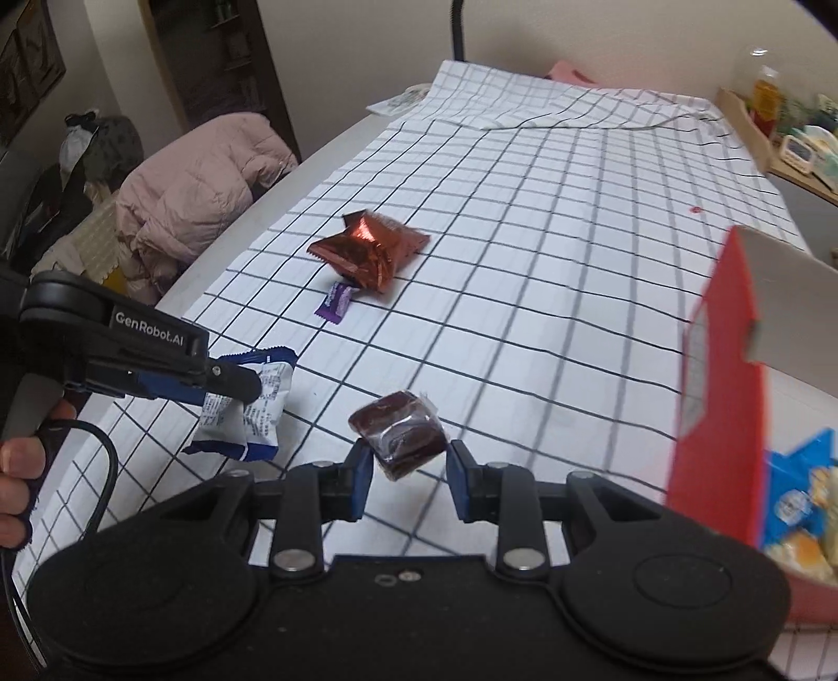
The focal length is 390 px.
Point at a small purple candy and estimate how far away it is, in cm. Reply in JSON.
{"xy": [335, 304], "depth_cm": 33.1}
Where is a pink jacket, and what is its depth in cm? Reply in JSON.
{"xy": [199, 188], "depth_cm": 80.6}
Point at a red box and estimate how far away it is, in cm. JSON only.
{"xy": [717, 387], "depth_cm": 16.7}
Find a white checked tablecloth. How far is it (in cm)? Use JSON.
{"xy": [550, 236], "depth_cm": 36.2}
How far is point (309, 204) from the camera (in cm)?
46.9
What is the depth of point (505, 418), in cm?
24.9
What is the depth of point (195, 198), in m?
0.800
